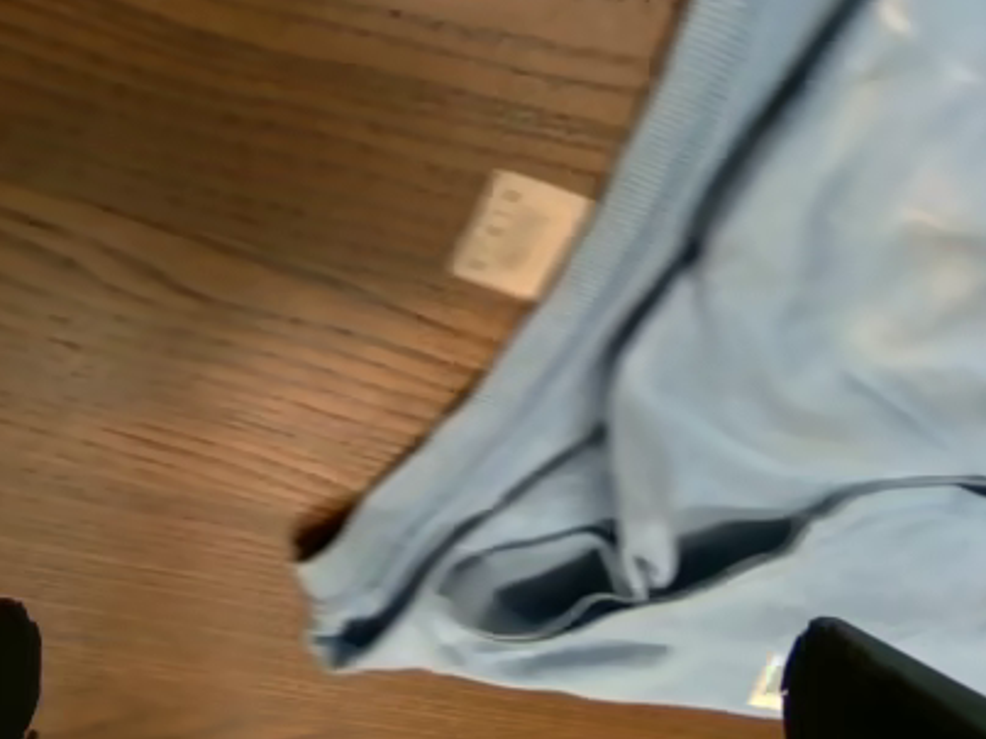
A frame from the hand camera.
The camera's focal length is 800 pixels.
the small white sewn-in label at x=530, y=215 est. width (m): 0.023
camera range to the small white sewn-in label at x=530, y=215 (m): 0.176
